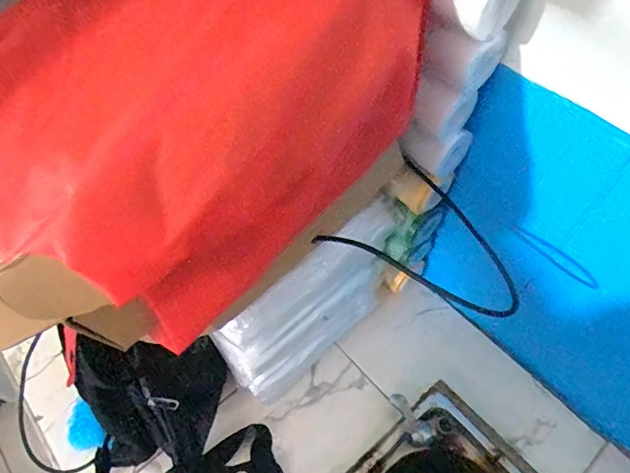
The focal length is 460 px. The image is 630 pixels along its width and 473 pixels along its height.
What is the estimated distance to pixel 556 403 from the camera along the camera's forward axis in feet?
2.165

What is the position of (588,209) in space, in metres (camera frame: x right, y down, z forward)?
(0.296, -0.030, 0.498)

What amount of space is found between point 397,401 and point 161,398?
1.017 ft

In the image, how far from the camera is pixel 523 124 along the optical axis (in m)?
0.481

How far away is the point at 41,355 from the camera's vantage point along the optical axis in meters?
0.688

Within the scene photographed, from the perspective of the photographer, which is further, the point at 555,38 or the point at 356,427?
the point at 356,427

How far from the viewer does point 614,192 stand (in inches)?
18.57

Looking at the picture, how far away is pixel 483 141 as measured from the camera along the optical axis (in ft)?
1.701

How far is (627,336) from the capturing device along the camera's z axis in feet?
1.754

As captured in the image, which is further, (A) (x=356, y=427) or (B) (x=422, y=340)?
(B) (x=422, y=340)

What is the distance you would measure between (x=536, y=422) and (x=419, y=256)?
28.3cm

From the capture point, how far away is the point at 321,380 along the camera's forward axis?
26.90 inches

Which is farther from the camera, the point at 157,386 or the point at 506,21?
the point at 157,386

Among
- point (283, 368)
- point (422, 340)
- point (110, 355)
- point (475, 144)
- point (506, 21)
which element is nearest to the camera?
point (506, 21)

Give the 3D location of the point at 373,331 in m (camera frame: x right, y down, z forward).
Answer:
(0.094, 0.153, 0.739)

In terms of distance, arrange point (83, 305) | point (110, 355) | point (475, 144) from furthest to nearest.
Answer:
1. point (475, 144)
2. point (110, 355)
3. point (83, 305)

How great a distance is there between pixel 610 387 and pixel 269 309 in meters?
0.437

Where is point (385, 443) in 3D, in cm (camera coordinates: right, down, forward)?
(9.7, 28.6, 63.6)

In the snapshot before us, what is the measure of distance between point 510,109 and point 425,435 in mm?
419

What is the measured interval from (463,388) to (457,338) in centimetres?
7.4

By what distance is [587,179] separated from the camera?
481mm

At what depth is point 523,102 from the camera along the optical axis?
463 mm

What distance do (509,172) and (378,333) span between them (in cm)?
33.2
